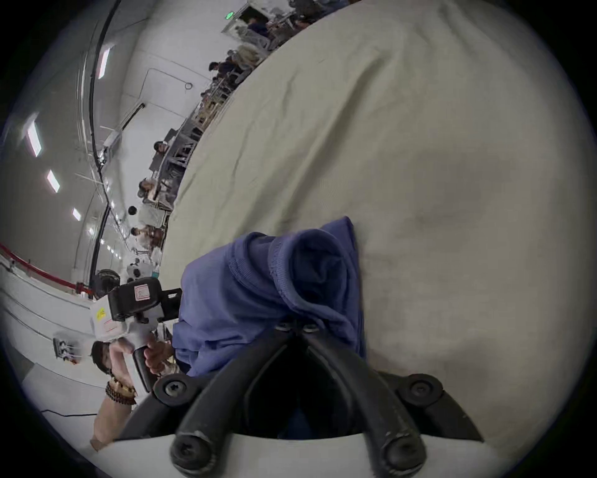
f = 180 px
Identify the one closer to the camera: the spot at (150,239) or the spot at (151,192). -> the spot at (151,192)
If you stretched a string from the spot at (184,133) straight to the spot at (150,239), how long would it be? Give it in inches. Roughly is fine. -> 124 in
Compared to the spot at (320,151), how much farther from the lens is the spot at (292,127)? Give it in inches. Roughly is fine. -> 2 in
